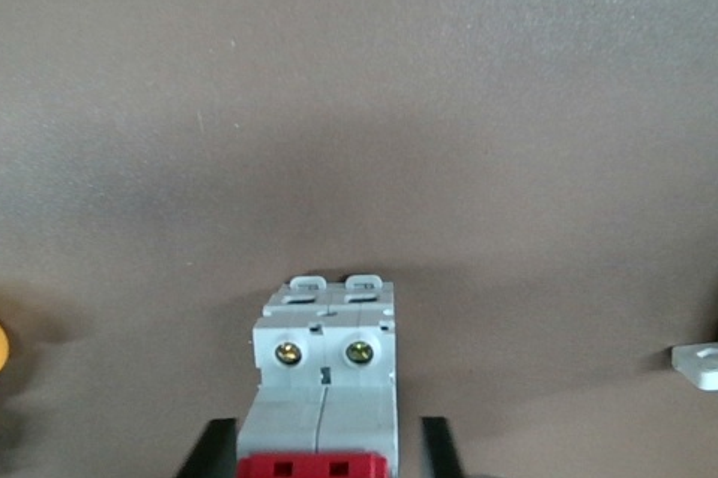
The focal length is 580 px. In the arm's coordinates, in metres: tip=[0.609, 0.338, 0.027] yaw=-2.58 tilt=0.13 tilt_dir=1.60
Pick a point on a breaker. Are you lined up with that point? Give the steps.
Breaker: at (325, 426)
Going straight down, the gripper lands at: (327, 445)
Gap right in the image: about 0.005 m
Gap up in the image: about 0.024 m
Image right, in the arm's axes = (cos(yaw), sin(yaw)) = (cos(-2.58), sin(-2.58)) = (-0.846, -0.533)
Image up, in the arm's axes = (-sin(yaw), cos(yaw)) = (0.533, -0.846)
Move = gap right * image right + gap up * image up = 0.005 * (-0.846, -0.533) + 0.024 * (0.533, -0.846) = (0.009, -0.023) m
Goal = tip + move = (0.609, 0.338) + (0.009, -0.023) = (0.618, 0.315) m
Distance to move = sqrt(0.009^2 + (-0.023)^2) = 0.025 m
Lined up (within 0.02 m)? 0.025 >= 0.02, so no
